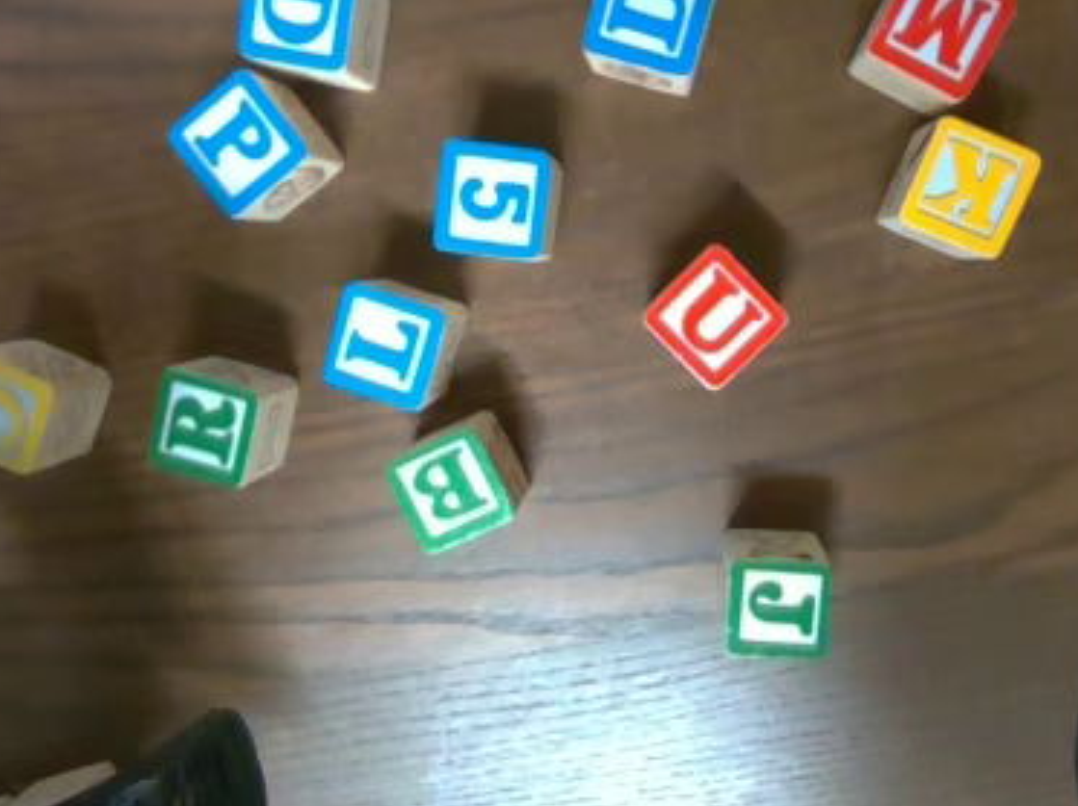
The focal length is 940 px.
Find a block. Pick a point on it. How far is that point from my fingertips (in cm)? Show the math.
Where the fingertips would meet: at (635, 764), depth ~ 9.5 cm
Block: at (27, 394), depth ~ 27.2 cm
Forward = object depth - fingertip depth = 27.2 - 9.5 = 17.7 cm
Right of the fingertips ~ -17.8 cm
Down from the fingertips ~ -4.2 cm
Total distance = sqrt(forward**2 + right**2 + down**2) = sqrt(17.7**2 + (-17.8)**2 + (-4.2)**2) = 25.5 cm
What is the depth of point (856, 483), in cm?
29.9
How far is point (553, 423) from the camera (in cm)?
29.9
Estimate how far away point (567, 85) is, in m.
0.282
